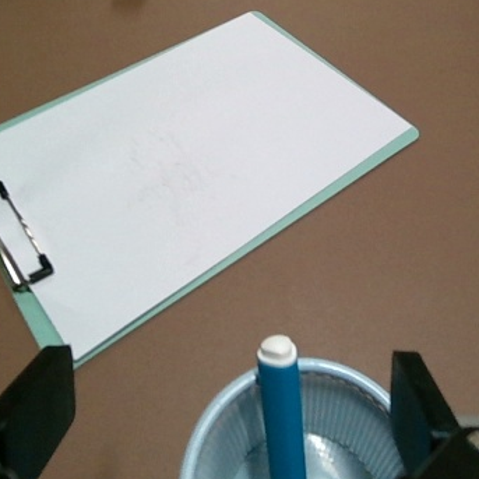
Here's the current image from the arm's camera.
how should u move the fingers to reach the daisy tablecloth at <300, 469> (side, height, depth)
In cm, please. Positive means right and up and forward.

not in the image

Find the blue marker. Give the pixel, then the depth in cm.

<279, 422>, 19.9 cm

